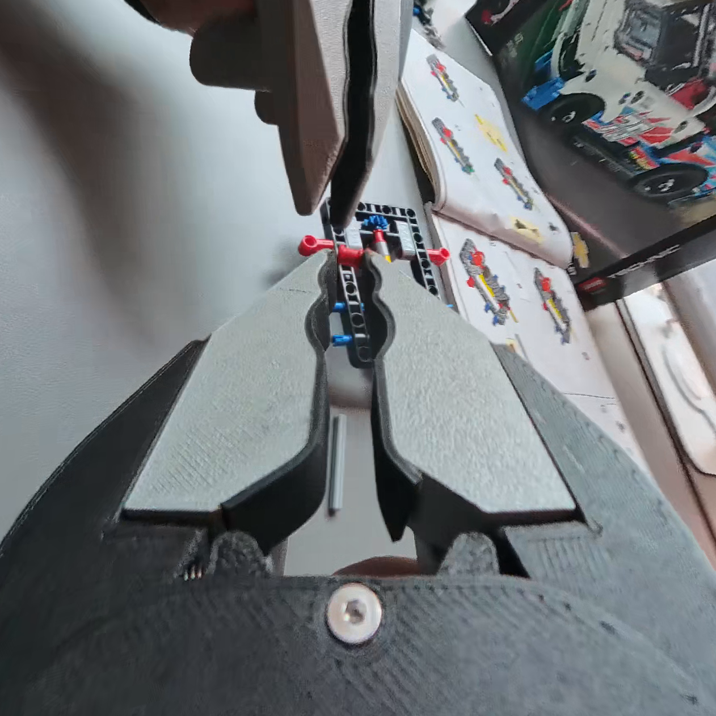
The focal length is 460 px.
Query: Depth to the black lego set box at (690,38), please. Tell me briefly.
Result: The camera sees the black lego set box at (690,38) at a depth of 38.4 cm.
Query: Give me the range from the camera to the surface at (374,500). Tell me briefly.
Result: In camera coordinates, the surface at (374,500) has a depth of 20.8 cm.
Query: What's the depth to the surface at (367,101)? Tell me briefly.
Result: The surface at (367,101) is at a depth of 14.6 cm.
